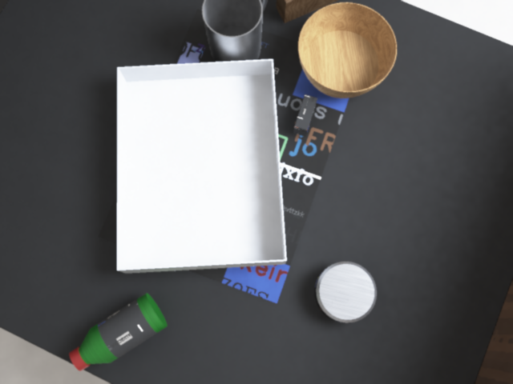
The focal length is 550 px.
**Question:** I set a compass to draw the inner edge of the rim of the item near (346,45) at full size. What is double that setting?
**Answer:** 14.5 cm

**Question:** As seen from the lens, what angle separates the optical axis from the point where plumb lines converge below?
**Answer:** 13°

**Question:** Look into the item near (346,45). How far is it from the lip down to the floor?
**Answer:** 5.7 cm

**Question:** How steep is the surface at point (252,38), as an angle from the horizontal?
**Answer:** 89°

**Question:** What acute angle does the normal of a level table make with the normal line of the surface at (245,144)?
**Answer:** 0°

